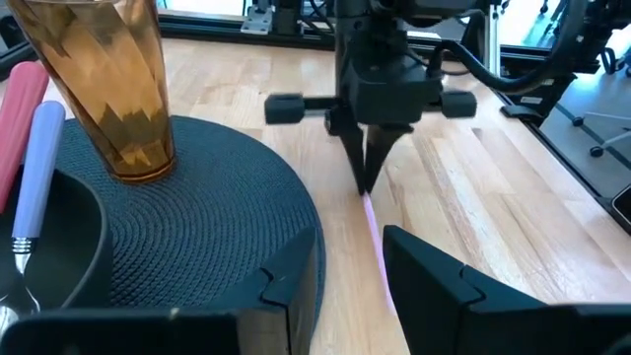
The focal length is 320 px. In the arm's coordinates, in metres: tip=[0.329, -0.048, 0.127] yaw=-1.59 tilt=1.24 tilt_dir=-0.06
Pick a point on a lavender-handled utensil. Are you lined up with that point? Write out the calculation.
Lavender-handled utensil: at (18, 304)
Spot straight below the gripper: below the image
Gap right in the image ≈ -0.173 m
Gap up in the image ≈ 0.025 m
Image right, in the arm's axes = (cos(yaw), sin(yaw)) = (cos(-1.59), sin(-1.59)) = (-0.019, -1.000)
Image up, in the arm's axes = (-sin(yaw), cos(yaw)) = (1.000, -0.019)
Move = gap right × image right + gap up × image up = -0.173 × (-0.019, -1.000) + 0.025 × (1.000, -0.019) = (0.028, 0.173) m
Goal = tip + move = (0.329, -0.048) + (0.028, 0.173) = (0.357, 0.125) m
Length of the move = √(0.028² + 0.173²) = 0.175 m
Lined up (within 0.02 m)? 0.175 ≥ 0.02, so no
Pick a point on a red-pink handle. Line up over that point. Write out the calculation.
Red-pink handle: at (27, 85)
Spot straight below the gripper: below the image
Gap right in the image ≈ -0.192 m
Gap up in the image ≈ 0.119 m
Image right, in the arm's axes = (cos(yaw), sin(yaw)) = (cos(-1.59), sin(-1.59)) = (-0.019, -1.000)
Image up, in the arm's axes = (-sin(yaw), cos(yaw)) = (1.000, -0.019)
Move = gap right × image right + gap up × image up = -0.192 × (-0.019, -1.000) + 0.119 × (1.000, -0.019) = (0.123, 0.190) m
Goal = tip + move = (0.329, -0.048) + (0.123, 0.190) = (0.452, 0.142) m
Length of the move = √(0.123² + 0.190²) = 0.226 m
Lined up before the move (within 0.02 m)? 0.226 ≥ 0.02, so no
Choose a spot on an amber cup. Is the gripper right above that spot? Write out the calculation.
Amber cup: at (93, 37)
Spot straight below the gripper: below the image
Gap right in the image ≈ -0.161 m
Gap up in the image ≈ 0.148 m
Image right, in the arm's axes = (cos(yaw), sin(yaw)) = (cos(-1.59), sin(-1.59)) = (-0.019, -1.000)
Image up, in the arm's axes = (-sin(yaw), cos(yaw)) = (1.000, -0.019)
Move = gap right × image right + gap up × image up = -0.161 × (-0.019, -1.000) + 0.148 × (1.000, -0.019) = (0.151, 0.158) m
Goal = tip + move = (0.329, -0.048) + (0.151, 0.158) = (0.480, 0.110) m
Length of the move = √(0.151² + 0.158²) = 0.219 m
Lined up (within 0.02 m)? 0.219 ≥ 0.02, so no
